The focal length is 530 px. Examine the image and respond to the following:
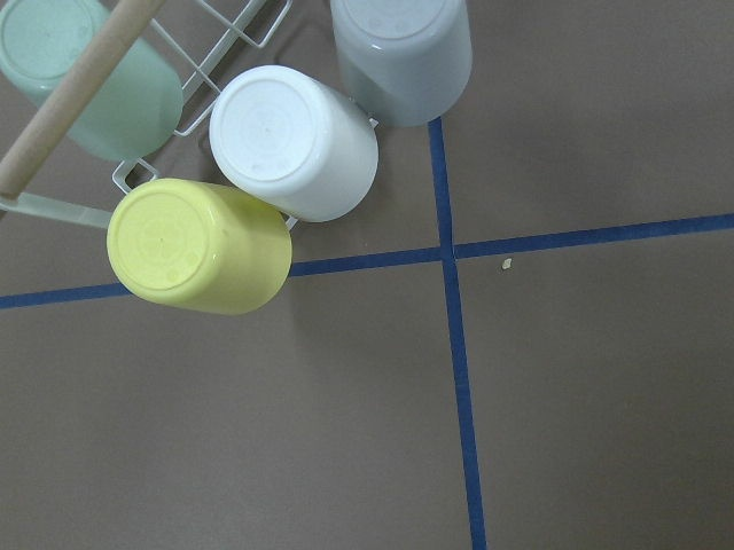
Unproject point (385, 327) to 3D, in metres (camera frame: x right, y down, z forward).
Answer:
(0.013, 0.035, 0.378)

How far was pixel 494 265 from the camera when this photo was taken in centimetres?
36.7

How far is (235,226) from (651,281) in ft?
0.89

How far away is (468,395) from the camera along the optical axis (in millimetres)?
368

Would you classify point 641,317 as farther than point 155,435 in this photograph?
No

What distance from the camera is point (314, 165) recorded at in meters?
0.23

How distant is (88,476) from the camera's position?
1.354 ft

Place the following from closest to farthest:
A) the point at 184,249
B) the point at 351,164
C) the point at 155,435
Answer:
the point at 184,249, the point at 351,164, the point at 155,435

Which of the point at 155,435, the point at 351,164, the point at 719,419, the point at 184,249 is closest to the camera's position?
the point at 184,249

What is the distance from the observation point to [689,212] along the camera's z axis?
348mm

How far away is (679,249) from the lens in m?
0.35

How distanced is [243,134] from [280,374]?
8.08 inches

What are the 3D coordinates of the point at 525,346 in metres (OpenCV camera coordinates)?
(0.108, 0.047, 0.363)

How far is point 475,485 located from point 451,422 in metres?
0.05

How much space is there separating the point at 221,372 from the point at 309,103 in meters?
0.24

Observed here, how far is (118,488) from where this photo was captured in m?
0.41

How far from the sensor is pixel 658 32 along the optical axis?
1.159ft

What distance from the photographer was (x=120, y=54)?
0.23 meters

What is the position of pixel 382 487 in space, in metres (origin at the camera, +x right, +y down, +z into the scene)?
(0.011, 0.148, 0.377)

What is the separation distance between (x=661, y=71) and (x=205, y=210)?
310mm

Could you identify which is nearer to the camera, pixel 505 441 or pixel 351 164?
pixel 351 164

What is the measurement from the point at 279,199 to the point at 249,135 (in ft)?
0.10
